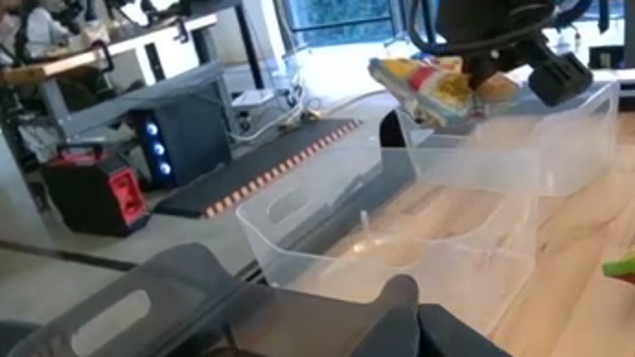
Depth estimate for the point at (473, 262), please.
Answer:
0.37 m
Figure out whether the point at (48, 37) or the point at (332, 56) is nearer the camera.
Answer:
the point at (48, 37)
The point at (558, 302) is how far from the camera?
Answer:
0.39 m
What distance separates the point at (48, 37) from the point at (473, 262)?
Answer:
2.78 m
